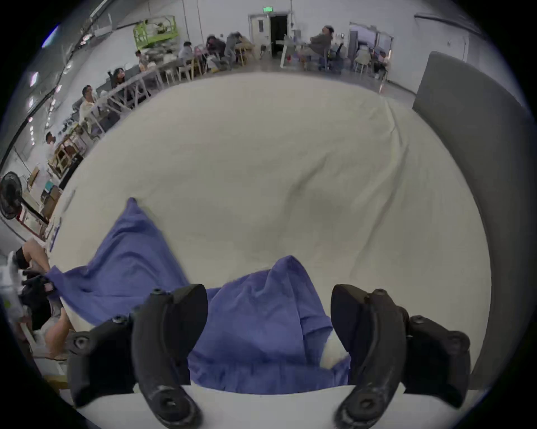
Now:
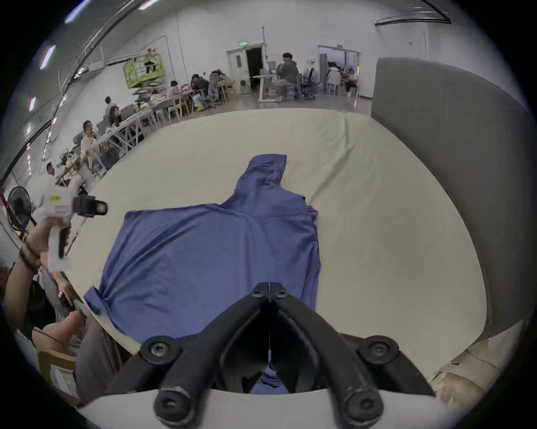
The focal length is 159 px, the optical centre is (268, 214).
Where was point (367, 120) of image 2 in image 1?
[409, 111]
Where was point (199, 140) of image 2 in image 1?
[204, 104]
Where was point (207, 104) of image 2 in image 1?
[222, 65]
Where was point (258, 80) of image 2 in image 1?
[280, 46]
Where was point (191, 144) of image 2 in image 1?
[192, 109]
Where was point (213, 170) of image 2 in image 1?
[215, 153]
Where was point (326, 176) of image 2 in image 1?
[385, 192]
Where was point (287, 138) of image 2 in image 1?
[326, 116]
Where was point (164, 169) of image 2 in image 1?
[152, 144]
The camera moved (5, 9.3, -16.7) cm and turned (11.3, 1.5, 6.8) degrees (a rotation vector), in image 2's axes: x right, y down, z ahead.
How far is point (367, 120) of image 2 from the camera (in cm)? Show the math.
Same point in image 1: (409, 111)
Lens distortion: too large to triangulate
Depth ≈ 84.3 cm
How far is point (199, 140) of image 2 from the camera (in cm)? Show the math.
Same point in image 1: (204, 104)
Lens distortion: too large to triangulate
Depth ≈ 72.5 cm
